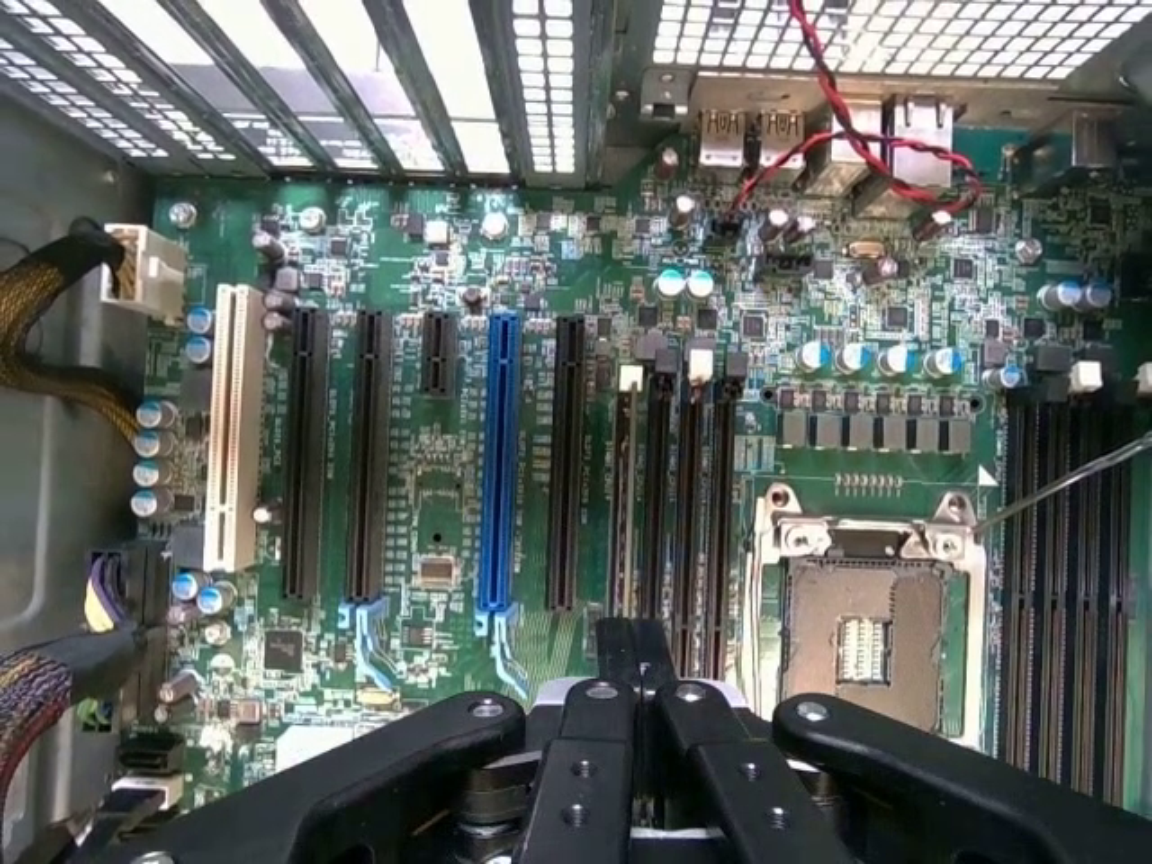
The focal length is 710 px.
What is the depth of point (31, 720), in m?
0.148
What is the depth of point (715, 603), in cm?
22.0
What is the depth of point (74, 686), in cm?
15.4
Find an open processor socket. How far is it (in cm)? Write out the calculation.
Location: (873, 620)
Edge pixels: (745, 611), (985, 620)
Size in pixels = √((985 − 745)² + (620 − 611)²) = 240 px
Actual size ≈ 7.6 cm
Distance = focal length × actual size ÷ size in pixels = 710 × 7.6 ÷ 240 = 22.5 cm
